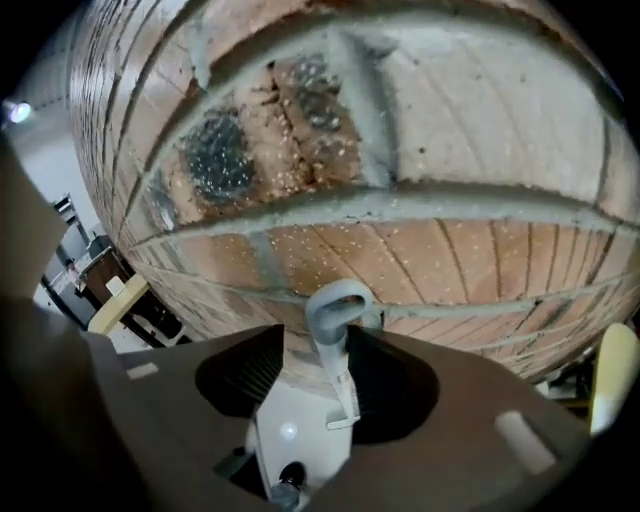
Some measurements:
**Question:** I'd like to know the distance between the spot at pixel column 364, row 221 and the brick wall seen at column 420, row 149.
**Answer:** 1.2 inches.

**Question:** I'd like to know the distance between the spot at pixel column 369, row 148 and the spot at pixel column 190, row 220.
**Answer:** 4.5 inches.

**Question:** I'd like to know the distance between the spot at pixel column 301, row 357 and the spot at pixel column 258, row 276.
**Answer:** 7.1 inches.

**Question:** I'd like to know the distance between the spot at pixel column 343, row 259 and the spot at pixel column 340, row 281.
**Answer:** 0.6 inches.

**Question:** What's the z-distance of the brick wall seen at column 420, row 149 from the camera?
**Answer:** 1.3 inches.

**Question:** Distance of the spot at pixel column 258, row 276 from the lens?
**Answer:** 3.8 inches.

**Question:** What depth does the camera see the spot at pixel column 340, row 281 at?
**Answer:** 3.0 inches.

